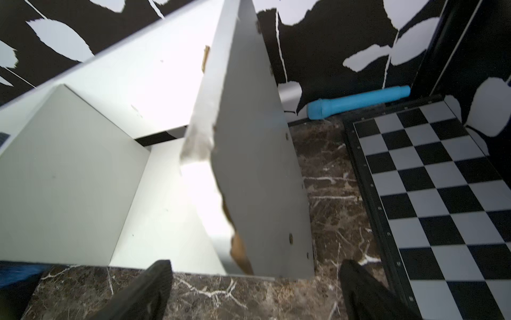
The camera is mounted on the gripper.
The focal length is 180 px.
### I need the approach-axis distance from the fingertips to the black-and-grey checkered board located at [444, 194]. In cm, please.
Roughly 17.3cm ahead of the tips.

### How should I move, left or right, to get my gripper in line with the black-and-grey checkered board located at [444, 194]?
For the black-and-grey checkered board located at [444, 194], it's right.

